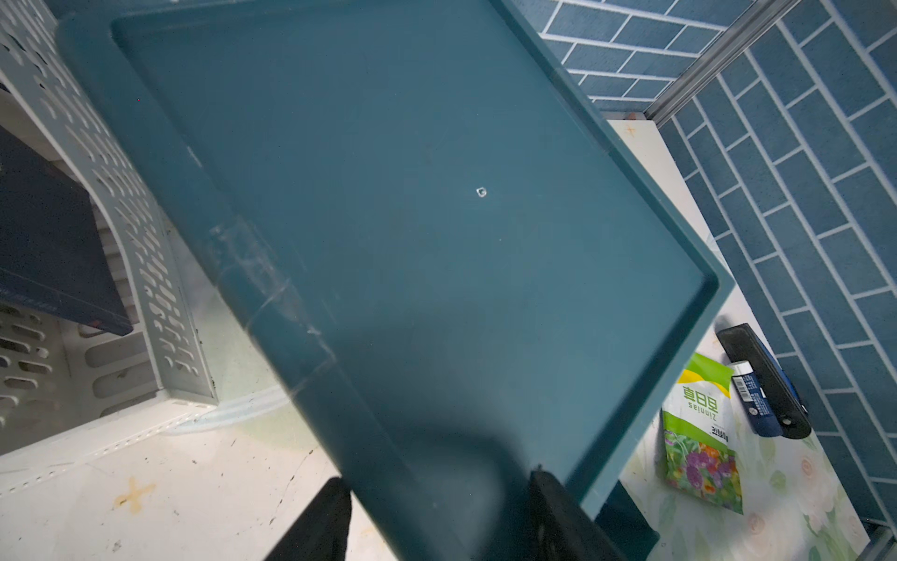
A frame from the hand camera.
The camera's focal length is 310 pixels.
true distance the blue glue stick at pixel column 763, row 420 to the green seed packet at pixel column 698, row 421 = 5 inches
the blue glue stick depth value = 17 inches
